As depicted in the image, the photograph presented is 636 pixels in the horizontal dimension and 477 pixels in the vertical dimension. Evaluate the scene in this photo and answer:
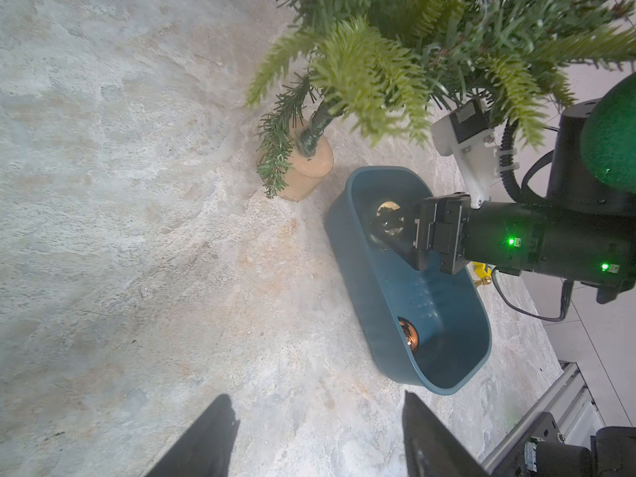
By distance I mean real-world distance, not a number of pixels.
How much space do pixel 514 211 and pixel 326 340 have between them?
0.205m

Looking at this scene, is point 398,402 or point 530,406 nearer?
point 398,402

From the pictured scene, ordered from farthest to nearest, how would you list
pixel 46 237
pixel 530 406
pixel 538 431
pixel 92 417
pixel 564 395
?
pixel 564 395 → pixel 530 406 → pixel 538 431 → pixel 46 237 → pixel 92 417

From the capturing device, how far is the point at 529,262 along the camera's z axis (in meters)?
0.210

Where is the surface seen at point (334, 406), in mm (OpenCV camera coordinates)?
(16, 155, 255)

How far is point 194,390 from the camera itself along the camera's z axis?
20.3 cm

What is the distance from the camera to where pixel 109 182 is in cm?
22.9

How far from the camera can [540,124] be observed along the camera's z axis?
5.15 inches

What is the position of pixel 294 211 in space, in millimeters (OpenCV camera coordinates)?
(-28, -29, 319)

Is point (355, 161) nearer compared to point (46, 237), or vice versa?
point (46, 237)

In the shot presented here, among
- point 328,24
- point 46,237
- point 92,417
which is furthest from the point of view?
point 46,237

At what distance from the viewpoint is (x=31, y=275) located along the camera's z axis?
0.596 feet

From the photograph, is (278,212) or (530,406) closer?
(278,212)

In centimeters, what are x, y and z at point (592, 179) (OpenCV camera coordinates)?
(17.6, -3.6, 17.2)

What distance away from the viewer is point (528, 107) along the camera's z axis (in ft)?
0.434

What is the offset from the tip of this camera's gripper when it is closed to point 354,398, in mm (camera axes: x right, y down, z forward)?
(37, 101, 177)

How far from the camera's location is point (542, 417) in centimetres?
41.2

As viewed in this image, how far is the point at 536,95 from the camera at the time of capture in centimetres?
13.5

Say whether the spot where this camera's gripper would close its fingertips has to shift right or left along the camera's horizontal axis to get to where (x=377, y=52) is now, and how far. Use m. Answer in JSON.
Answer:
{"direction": "right", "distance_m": 0.027}

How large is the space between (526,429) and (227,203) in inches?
20.54

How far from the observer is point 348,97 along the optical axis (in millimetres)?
81

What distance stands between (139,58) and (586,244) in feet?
1.410

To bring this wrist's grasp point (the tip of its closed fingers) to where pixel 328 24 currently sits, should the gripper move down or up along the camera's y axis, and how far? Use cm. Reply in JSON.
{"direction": "up", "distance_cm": 14.7}

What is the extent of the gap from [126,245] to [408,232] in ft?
0.857

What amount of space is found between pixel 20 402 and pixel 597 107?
360 millimetres

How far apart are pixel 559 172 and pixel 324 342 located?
0.235 metres

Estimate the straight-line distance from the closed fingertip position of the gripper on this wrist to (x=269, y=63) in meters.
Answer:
0.136
